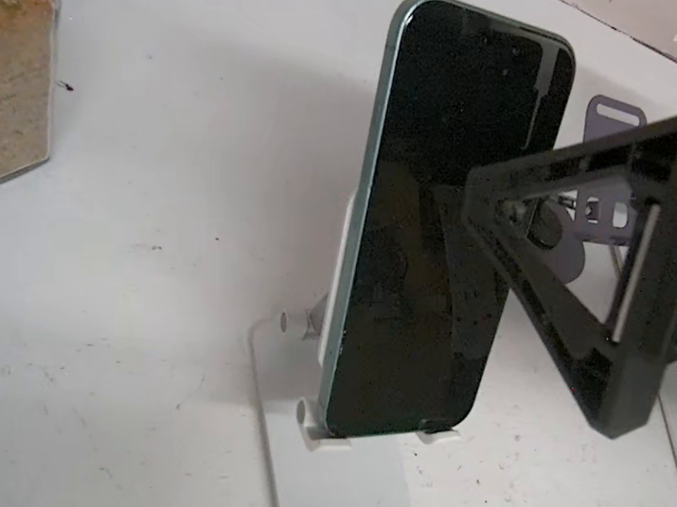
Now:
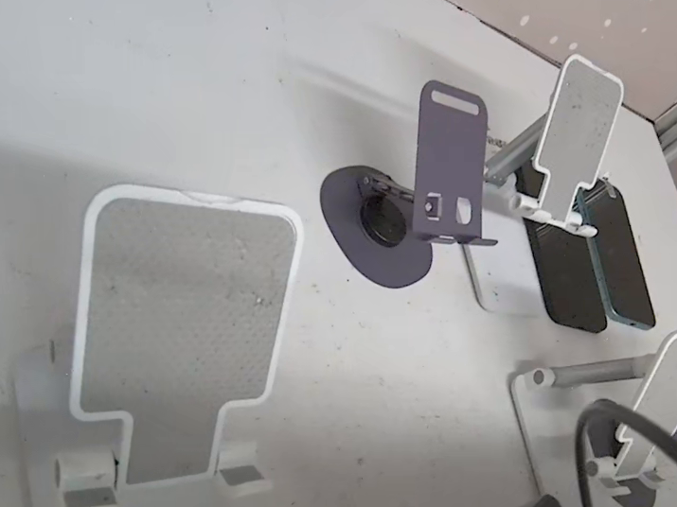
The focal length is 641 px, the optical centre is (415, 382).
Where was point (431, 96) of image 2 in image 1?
[596, 110]
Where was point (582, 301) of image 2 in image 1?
out of view
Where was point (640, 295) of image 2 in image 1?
out of view
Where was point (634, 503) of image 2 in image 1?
out of view
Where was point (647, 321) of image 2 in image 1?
out of view
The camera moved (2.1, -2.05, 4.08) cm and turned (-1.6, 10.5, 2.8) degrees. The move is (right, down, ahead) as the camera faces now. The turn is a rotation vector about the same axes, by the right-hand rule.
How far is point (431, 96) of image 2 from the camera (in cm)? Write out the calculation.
Match in image 1: (596, 110)
Lens distortion: small, but non-square pixels can throw off triangulation
Depth by eye ≈ 34.7 cm
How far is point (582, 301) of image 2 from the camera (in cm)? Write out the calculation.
Match in image 1: out of view, so can't triangulate
Depth by eye ≈ 53.1 cm
